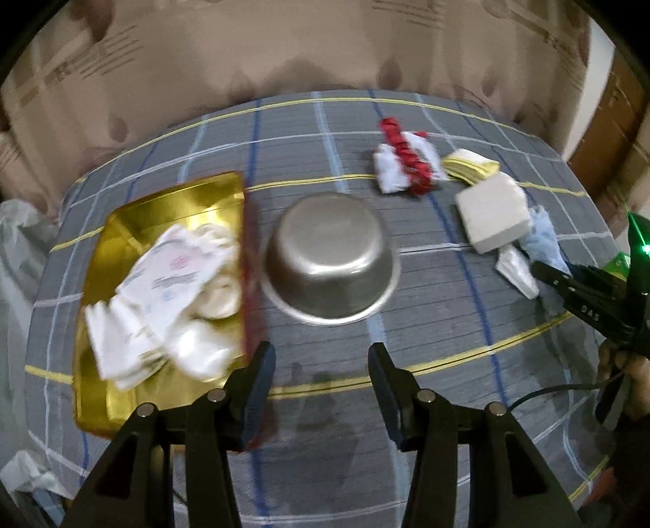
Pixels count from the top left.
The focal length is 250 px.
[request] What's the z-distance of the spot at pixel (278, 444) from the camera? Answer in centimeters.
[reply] 15.3 centimeters
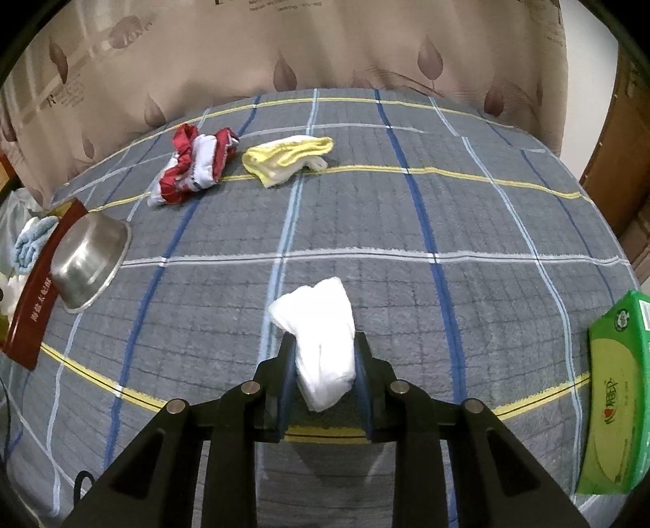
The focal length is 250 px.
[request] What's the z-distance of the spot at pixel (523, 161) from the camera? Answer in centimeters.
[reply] 23.9 centimeters
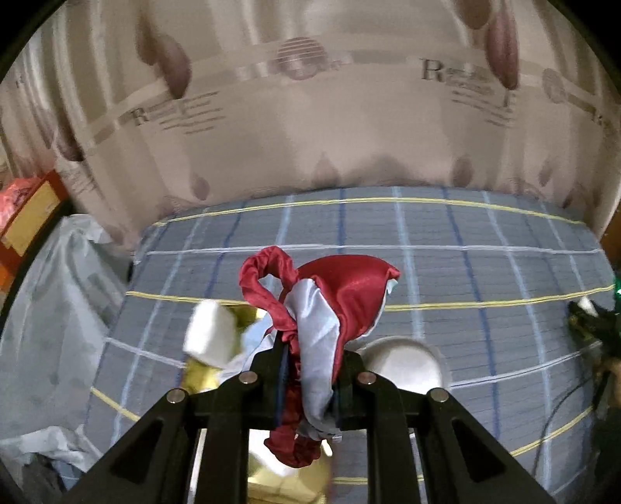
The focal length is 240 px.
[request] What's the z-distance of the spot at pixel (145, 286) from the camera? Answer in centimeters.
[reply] 39.5 centimeters
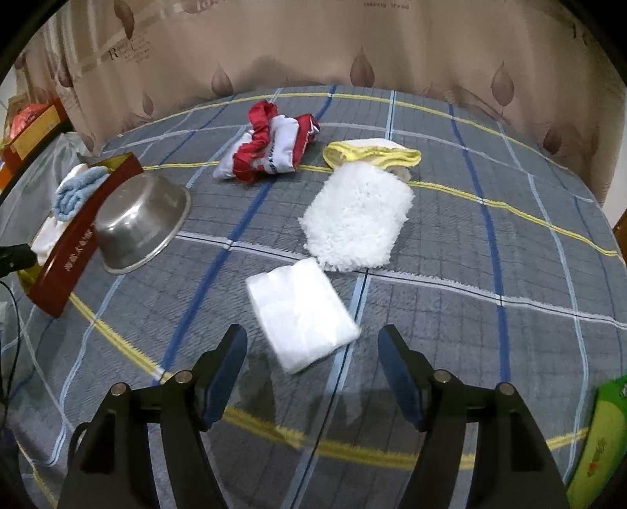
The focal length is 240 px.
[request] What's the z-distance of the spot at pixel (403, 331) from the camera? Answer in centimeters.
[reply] 13.0 centimeters
